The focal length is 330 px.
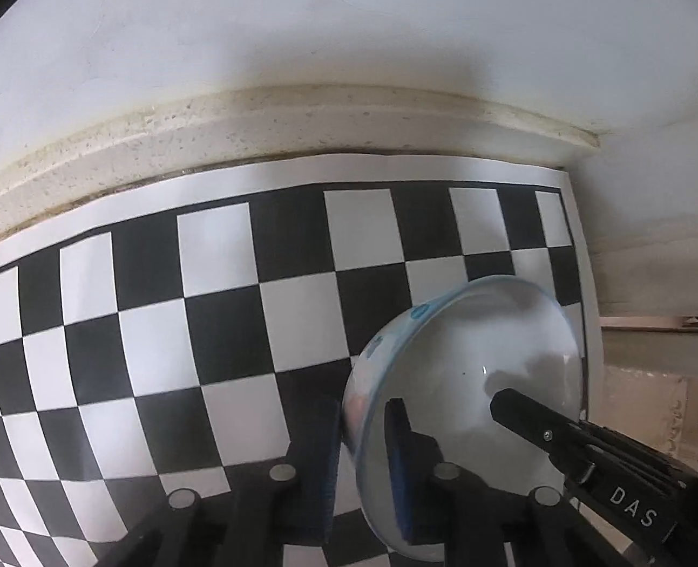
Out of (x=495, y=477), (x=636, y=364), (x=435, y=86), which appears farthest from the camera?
(x=636, y=364)

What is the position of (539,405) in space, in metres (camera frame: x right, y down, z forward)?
(0.094, 0.058, 0.135)

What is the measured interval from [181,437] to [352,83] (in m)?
0.21

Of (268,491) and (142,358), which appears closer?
(268,491)

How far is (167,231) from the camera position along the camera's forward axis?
0.512ft

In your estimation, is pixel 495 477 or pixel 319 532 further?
pixel 495 477

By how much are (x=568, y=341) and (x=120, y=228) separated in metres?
0.24

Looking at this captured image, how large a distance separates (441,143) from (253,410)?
0.654 ft

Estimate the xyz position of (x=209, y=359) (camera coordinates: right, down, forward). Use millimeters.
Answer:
(-73, 38, 158)

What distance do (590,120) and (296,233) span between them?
25.1cm

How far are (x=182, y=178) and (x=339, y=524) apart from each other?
22.1 centimetres

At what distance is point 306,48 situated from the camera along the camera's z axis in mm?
130

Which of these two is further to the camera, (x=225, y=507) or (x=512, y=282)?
(x=512, y=282)

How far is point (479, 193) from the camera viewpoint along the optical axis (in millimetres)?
205

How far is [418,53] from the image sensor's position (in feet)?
0.46

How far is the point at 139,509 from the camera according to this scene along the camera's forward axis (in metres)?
0.14

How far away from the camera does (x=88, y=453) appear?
5.17 inches

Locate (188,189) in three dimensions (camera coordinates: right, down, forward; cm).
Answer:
(-8.6, -5.3, 15.9)

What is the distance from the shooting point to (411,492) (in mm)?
64

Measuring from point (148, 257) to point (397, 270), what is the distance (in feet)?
0.45

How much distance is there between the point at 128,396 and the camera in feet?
0.47

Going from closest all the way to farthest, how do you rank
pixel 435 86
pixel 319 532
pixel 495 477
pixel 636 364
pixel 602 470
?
pixel 319 532
pixel 602 470
pixel 495 477
pixel 435 86
pixel 636 364

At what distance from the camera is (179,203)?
15.8 centimetres
